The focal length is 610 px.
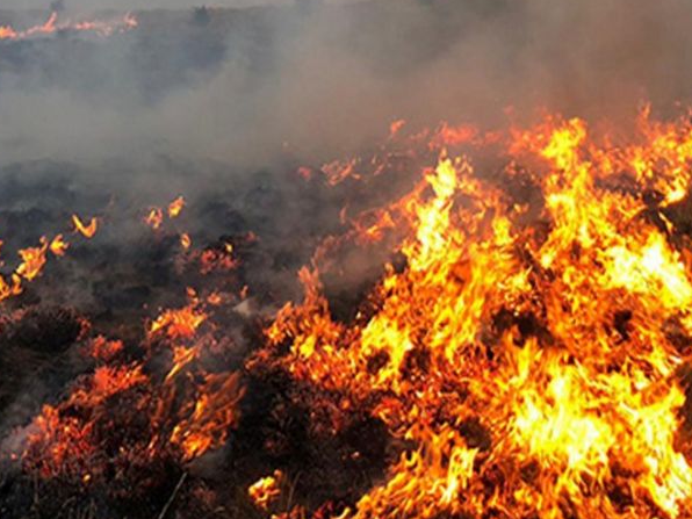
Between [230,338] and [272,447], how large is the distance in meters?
1.83

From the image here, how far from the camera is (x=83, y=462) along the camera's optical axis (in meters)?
4.49

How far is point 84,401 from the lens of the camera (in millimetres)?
5339

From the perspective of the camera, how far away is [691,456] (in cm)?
368

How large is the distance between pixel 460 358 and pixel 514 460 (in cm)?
152

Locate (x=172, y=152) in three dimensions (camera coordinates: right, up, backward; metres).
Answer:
(-4.79, 2.95, -16.99)

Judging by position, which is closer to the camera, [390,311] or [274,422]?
[274,422]

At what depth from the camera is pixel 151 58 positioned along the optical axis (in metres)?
30.0

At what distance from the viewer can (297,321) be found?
647cm

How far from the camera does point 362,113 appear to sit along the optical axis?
839 inches

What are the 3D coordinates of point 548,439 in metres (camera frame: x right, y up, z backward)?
(1.30, -1.16, -3.84)

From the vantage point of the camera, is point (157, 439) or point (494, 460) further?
point (157, 439)

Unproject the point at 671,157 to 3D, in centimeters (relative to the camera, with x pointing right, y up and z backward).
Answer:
(607, 191, -1112)

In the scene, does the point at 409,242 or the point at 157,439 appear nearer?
the point at 157,439

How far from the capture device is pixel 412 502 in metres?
3.64

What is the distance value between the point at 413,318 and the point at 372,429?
1.32 m

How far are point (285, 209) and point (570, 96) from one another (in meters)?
11.0

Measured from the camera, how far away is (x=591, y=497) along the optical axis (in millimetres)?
3596

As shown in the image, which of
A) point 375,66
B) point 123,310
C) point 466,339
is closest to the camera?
point 466,339

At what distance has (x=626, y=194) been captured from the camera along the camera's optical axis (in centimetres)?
900

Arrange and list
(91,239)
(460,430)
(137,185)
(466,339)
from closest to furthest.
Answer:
(460,430), (466,339), (91,239), (137,185)

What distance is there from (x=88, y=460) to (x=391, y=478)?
2.22 m

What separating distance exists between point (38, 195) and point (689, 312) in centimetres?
1223
